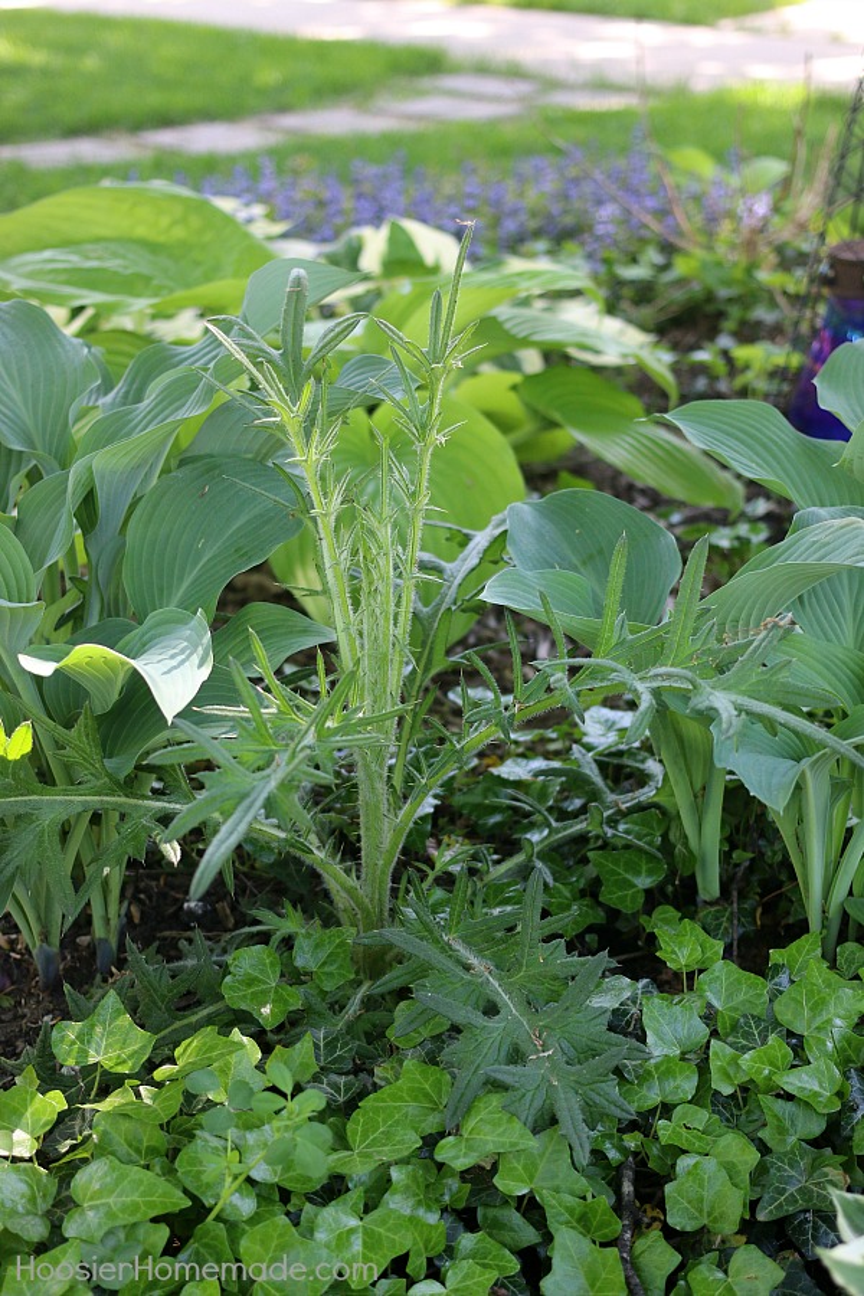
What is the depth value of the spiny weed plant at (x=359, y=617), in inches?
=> 45.3 inches
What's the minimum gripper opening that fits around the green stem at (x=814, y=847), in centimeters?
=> 1.3 centimeters
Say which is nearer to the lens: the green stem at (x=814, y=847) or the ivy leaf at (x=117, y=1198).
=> the ivy leaf
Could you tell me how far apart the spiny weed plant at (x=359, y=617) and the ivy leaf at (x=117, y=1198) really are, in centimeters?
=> 35.9 centimeters
